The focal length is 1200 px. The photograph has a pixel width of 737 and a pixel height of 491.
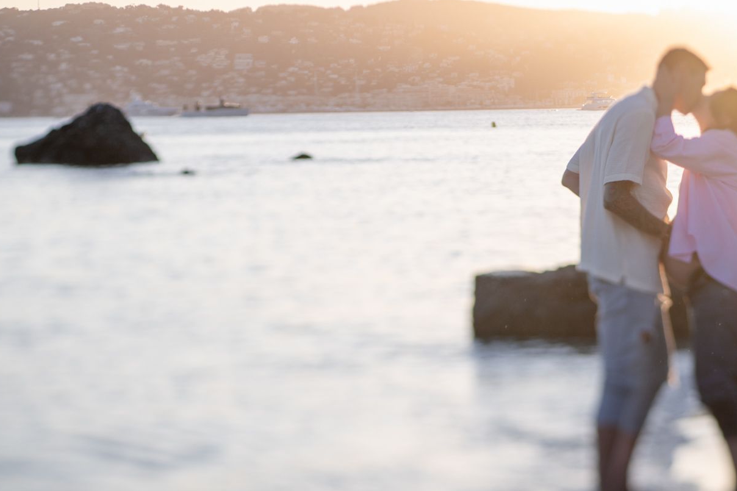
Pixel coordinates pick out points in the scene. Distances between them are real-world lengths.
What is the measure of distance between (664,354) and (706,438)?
1759 mm

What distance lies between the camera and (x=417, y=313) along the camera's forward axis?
1184 centimetres

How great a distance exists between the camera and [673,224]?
15.8ft

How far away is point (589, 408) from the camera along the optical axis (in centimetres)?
735

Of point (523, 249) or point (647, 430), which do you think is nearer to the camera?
point (647, 430)

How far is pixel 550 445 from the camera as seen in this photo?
21.2 feet

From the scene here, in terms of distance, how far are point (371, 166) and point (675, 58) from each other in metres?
48.8

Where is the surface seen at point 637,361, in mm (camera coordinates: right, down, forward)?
(1040, 450, 4631)

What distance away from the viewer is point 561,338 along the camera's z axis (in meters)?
9.29

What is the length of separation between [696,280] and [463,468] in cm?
180

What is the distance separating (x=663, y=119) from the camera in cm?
468

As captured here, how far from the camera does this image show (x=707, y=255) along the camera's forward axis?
4719mm

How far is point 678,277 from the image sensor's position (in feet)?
15.7

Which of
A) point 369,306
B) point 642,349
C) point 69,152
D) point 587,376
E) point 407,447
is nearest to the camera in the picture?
point 642,349

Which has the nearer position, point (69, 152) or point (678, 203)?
point (678, 203)

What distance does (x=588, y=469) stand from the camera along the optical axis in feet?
19.4

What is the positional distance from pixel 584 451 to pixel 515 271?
3.44 meters

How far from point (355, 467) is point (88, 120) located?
147ft

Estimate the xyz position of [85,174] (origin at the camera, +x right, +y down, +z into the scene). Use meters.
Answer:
(-10.76, -2.72, 45.92)

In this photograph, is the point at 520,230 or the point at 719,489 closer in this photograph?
the point at 719,489

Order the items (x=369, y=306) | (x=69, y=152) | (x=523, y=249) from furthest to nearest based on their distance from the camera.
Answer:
1. (x=69, y=152)
2. (x=523, y=249)
3. (x=369, y=306)

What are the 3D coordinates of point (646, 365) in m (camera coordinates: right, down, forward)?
(1.08, 0.46, 4.66)

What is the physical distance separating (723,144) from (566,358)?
165 inches
